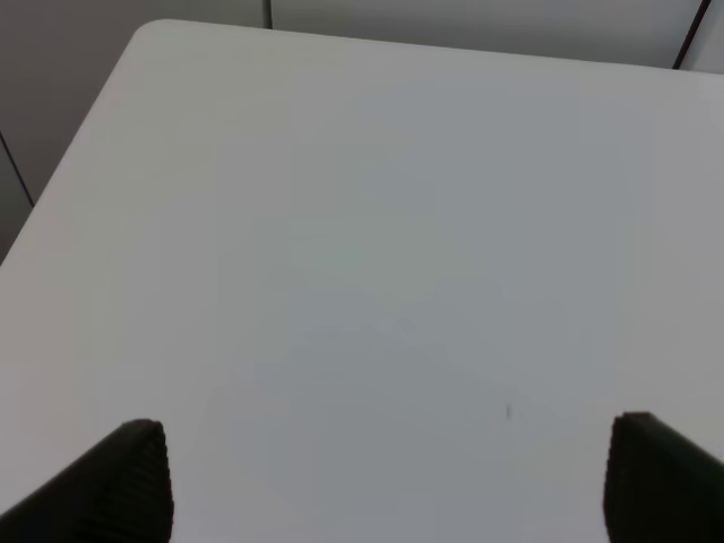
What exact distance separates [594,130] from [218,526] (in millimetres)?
412

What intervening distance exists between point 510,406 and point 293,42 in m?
0.380

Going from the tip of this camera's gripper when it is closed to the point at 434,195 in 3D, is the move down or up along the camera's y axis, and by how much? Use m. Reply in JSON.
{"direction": "up", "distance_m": 0.089}

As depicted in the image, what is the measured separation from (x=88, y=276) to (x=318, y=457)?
0.185 metres

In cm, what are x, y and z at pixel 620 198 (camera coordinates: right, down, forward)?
(18.3, -5.7, 50.3)

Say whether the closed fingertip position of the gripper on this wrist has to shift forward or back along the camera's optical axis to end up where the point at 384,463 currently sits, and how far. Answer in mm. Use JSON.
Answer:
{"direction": "forward", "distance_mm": 232}

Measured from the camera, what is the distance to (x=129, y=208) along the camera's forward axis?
0.461 m

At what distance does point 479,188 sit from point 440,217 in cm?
4.5

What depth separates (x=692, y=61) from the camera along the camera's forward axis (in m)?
0.634

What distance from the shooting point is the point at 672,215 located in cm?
49.6

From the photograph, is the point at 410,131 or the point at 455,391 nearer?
the point at 455,391

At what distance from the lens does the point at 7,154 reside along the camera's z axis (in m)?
0.818

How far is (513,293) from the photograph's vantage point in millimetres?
437

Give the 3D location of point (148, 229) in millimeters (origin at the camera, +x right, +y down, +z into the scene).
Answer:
(-144, -31, 451)

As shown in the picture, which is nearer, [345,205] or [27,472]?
[27,472]

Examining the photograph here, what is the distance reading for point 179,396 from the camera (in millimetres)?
373

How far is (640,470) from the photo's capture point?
0.354 ft

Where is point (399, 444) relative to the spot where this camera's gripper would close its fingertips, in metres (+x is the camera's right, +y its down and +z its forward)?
(0.013, 0.058, 0.239)

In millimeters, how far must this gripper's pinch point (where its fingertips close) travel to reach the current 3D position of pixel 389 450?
244

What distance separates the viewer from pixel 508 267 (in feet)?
1.480

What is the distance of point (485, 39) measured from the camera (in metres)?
0.647

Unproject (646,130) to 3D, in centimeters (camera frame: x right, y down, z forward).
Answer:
(22.4, -11.8, 55.9)

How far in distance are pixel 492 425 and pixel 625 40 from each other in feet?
1.416

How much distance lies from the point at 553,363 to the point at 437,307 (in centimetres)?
7.6

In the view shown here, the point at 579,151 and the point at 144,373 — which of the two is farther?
the point at 579,151
